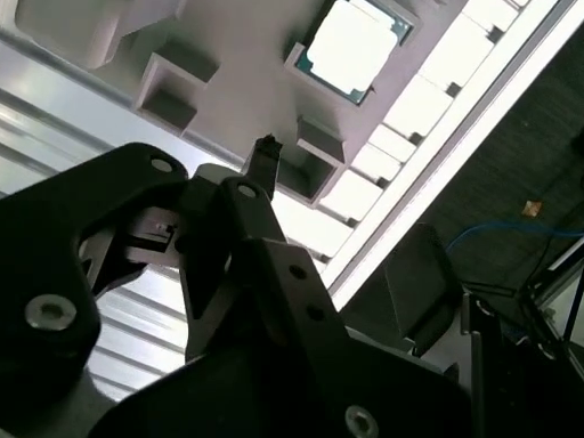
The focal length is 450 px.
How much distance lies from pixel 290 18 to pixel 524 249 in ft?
4.124

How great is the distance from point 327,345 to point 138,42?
0.265 metres

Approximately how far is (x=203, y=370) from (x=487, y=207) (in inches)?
51.18

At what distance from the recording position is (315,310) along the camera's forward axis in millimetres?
82

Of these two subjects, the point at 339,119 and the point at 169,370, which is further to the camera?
the point at 169,370

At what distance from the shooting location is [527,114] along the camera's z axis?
110.6cm

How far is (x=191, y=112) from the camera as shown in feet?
0.971

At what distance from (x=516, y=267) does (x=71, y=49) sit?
1422 millimetres

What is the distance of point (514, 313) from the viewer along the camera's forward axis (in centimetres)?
138.7

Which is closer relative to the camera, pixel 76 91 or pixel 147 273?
pixel 76 91

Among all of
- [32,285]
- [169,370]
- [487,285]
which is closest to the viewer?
[32,285]

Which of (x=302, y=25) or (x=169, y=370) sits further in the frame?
(x=169, y=370)

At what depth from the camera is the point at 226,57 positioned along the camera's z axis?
284 mm

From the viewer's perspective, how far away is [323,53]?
0.880 ft

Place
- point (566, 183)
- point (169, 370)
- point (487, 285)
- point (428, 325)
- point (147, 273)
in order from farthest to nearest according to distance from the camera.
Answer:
point (487, 285)
point (566, 183)
point (169, 370)
point (147, 273)
point (428, 325)

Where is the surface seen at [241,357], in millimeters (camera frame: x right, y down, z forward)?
(-8, 23, 74)

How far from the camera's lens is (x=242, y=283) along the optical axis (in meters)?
0.092

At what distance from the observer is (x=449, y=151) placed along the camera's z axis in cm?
31.6

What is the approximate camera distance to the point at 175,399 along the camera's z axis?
6.2cm

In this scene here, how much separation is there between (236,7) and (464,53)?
0.471 feet

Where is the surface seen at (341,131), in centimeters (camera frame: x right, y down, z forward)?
(3.4, -5.9, 30.6)

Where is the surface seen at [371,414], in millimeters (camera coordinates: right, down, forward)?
(12, 29, 66)

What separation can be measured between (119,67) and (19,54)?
65 mm
